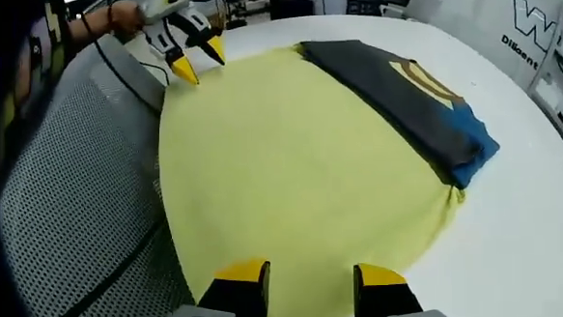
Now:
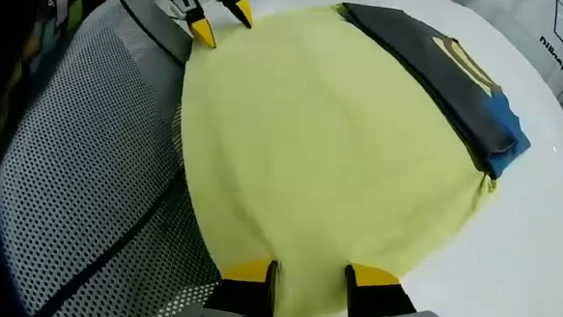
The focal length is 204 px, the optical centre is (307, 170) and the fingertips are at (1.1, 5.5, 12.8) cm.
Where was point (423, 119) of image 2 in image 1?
[382, 145]
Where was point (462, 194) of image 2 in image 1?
[430, 209]
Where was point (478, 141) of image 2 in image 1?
[441, 157]
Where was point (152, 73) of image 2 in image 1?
[129, 121]
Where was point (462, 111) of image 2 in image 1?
[422, 131]
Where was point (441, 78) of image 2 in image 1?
[399, 102]
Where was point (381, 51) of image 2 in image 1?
[338, 85]
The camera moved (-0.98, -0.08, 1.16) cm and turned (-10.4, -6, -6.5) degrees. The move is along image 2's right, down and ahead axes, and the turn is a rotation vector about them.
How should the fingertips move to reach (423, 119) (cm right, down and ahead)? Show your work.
Match in image 1: (382, 145)
Lens distortion: too large to triangulate
Depth ≈ 16.5 cm
Right of the camera ≈ 10.9 cm
Down from the camera ≈ -4.8 cm
Offset = (right, down, depth) − fingertips = (10.9, -4.8, 16.5) − (1.1, 5.5, 12.8) = (9.8, -10.3, 3.7) cm
Between the fingers? no
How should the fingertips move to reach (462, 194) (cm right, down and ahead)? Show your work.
Match in image 1: (430, 209)
Lens distortion: too large to triangulate
Depth ≈ 13.4 cm
Right of the camera ≈ 12.9 cm
Down from the camera ≈ 2.0 cm
Offset = (right, down, depth) − fingertips = (12.9, 2.0, 13.4) − (1.1, 5.5, 12.8) = (11.8, -3.5, 0.6) cm
Between the fingers? no
